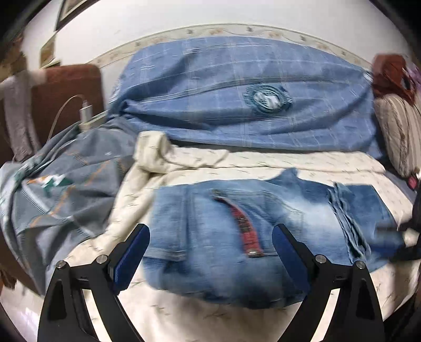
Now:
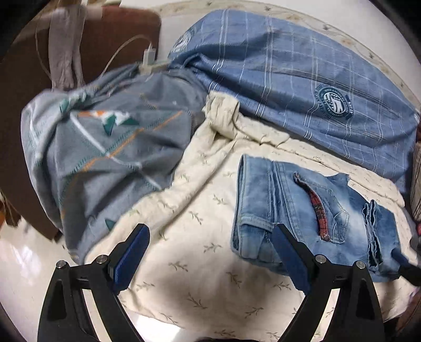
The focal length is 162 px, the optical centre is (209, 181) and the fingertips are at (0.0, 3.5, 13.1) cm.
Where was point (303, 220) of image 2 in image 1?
[219, 241]
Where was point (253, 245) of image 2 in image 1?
[156, 276]
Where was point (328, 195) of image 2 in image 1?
[264, 201]
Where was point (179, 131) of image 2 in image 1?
[106, 181]
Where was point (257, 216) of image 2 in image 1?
[157, 248]
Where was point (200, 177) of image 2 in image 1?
[126, 218]
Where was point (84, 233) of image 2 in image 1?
[45, 280]
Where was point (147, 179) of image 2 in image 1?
[81, 229]
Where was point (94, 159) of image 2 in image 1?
[39, 217]
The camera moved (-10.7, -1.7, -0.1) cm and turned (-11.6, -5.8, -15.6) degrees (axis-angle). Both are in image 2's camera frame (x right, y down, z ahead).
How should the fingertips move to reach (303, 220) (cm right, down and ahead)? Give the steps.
In image 1: (219, 241)
Lens distortion: too large to triangulate
Depth by eye ~ 18.1 cm
Right of the camera ~ 12.2 cm
Down from the camera ~ 5.2 cm
Offset = (right, down, depth) - fingertips = (12.2, 5.2, 18.1) - (0.0, 3.5, 13.1) = (12.2, 1.7, 5.0) cm
Would closing now pinch that exact spot? no
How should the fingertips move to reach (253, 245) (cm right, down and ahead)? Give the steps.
In image 1: (156, 276)
Lens distortion: too large to triangulate
Depth by eye ~ 15.9 cm
Right of the camera ~ 4.7 cm
Down from the camera ~ 6.9 cm
Offset = (right, down, depth) - fingertips = (4.7, 6.9, 15.9) - (0.0, 3.5, 13.1) = (4.7, 3.4, 2.8) cm
Would closing now pinch that exact spot? no
